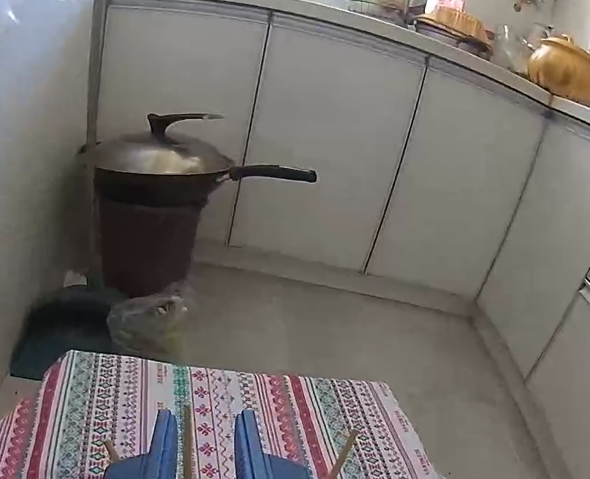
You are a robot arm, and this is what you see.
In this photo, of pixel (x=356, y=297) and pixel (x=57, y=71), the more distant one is pixel (x=356, y=297).
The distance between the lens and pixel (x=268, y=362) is 1018mm.
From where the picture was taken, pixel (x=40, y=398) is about 446mm away.
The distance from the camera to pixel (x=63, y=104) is 850mm.
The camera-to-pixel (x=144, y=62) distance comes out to 1035mm.
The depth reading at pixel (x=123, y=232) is 931mm.
